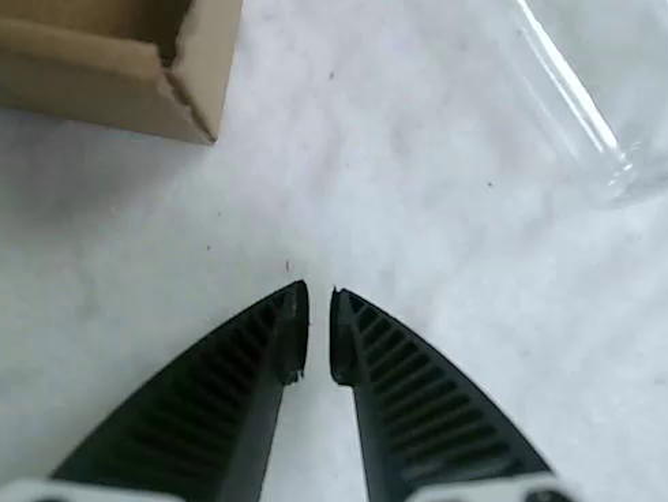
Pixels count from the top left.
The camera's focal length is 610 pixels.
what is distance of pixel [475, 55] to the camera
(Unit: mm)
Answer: 184
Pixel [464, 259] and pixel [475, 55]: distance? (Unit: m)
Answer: 0.062
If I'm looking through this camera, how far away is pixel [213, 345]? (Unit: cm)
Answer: 11.7
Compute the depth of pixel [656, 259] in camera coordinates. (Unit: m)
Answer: 0.187
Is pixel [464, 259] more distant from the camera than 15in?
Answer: nope
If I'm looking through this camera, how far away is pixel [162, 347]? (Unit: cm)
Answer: 17.3
